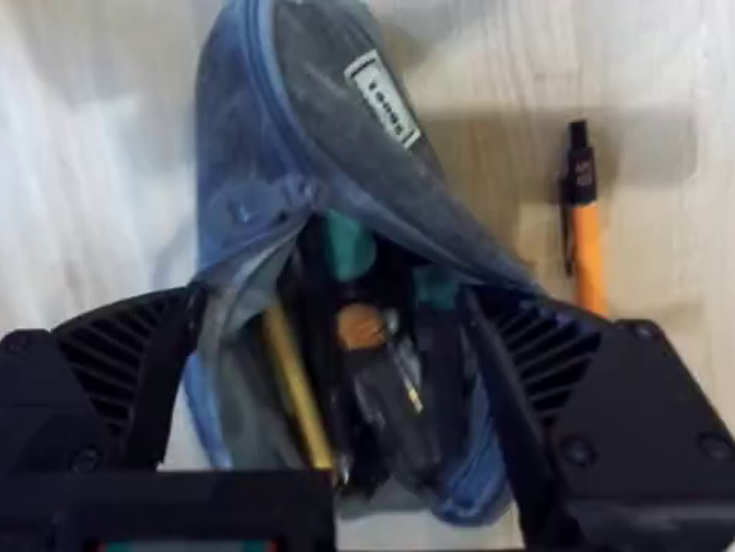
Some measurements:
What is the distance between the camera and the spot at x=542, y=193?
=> Roughly 24.8 cm.
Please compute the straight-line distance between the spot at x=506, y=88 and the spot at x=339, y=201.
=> It comes to 9.7 cm.
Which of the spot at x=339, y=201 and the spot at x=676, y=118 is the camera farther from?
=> The spot at x=676, y=118.
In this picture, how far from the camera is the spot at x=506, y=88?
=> 23.9 cm from the camera.
